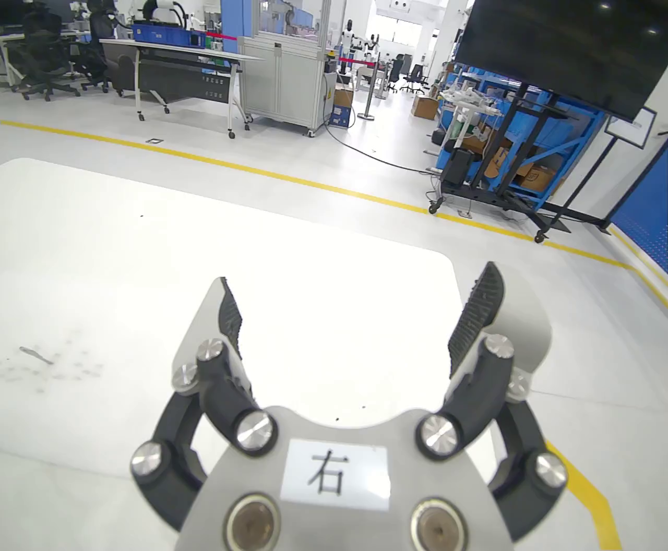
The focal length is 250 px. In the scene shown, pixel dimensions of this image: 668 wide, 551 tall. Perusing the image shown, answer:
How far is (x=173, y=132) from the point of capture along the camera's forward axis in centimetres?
231.4

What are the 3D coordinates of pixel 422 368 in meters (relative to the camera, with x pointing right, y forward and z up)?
(0.111, 0.322, -0.134)

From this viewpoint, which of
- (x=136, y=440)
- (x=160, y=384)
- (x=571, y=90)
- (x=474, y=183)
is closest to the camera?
(x=136, y=440)

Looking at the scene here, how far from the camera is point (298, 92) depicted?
2689mm

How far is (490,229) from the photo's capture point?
2077 mm

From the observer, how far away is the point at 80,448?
196 millimetres

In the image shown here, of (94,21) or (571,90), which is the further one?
(94,21)

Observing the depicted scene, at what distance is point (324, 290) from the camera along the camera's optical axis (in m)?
0.381

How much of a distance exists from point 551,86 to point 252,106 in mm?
2826

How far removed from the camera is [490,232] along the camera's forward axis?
2040mm

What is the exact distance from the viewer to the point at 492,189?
2.384m

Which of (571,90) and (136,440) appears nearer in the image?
(136,440)

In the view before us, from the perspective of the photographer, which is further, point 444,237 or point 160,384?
point 444,237

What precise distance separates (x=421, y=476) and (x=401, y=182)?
8.583 ft

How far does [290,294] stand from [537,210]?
2930mm

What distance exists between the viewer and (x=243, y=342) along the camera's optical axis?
11.81 inches

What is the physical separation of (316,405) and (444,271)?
1.101 ft

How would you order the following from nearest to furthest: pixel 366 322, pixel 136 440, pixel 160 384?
pixel 136 440
pixel 160 384
pixel 366 322

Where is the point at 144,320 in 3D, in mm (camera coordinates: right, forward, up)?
(-233, 291, -67)

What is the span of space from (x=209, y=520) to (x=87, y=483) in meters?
0.271

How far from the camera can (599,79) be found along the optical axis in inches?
58.43

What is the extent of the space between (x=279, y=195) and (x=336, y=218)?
47.4cm

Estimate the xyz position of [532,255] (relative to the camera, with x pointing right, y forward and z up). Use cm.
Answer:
(150.9, 189.2, 7.6)
